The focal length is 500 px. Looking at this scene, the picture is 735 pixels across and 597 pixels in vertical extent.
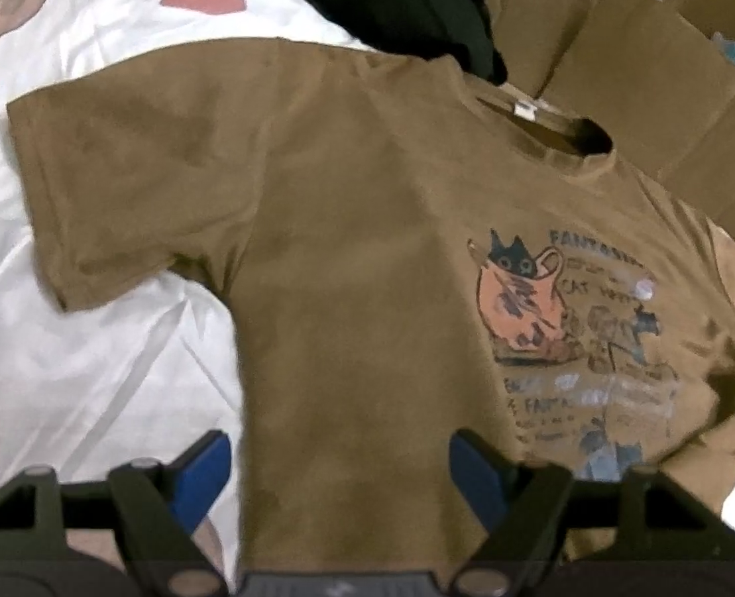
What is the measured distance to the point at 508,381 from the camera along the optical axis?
1.021 feet

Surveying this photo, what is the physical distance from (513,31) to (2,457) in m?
0.66

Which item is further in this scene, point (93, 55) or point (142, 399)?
point (93, 55)

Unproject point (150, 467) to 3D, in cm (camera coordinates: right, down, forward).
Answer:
(-4.6, 3.6, 9.3)

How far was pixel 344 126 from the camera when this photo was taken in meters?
0.37

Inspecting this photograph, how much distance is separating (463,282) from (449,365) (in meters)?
0.06

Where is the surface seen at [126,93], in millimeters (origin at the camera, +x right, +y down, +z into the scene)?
(-162, -143, 284)

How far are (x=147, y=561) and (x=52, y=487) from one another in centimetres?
3.3

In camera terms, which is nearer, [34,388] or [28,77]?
[34,388]

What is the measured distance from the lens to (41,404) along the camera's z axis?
0.19 meters

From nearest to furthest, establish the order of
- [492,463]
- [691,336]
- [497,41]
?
[492,463]
[691,336]
[497,41]

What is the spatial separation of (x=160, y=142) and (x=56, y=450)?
200mm

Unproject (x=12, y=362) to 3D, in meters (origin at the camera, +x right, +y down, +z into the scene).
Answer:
(-0.176, 0.030, 0.196)

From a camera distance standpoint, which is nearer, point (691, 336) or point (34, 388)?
point (34, 388)

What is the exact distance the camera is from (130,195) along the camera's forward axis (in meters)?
0.26

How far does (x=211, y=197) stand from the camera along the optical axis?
28.1 cm

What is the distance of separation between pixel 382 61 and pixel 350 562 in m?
0.41

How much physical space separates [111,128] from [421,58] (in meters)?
0.31

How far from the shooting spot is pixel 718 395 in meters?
0.38

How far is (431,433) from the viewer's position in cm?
26.6

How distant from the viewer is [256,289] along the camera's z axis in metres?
0.27

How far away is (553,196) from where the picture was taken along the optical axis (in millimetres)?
428

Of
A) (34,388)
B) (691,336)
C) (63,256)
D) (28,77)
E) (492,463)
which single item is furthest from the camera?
(691,336)
